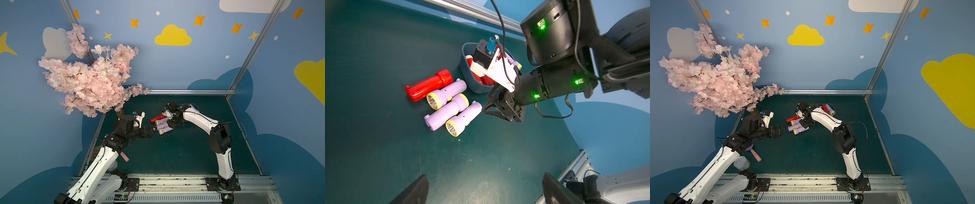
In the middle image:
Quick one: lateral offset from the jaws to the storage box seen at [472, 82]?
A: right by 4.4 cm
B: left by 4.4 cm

B

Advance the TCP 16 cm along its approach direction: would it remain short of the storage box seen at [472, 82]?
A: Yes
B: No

A

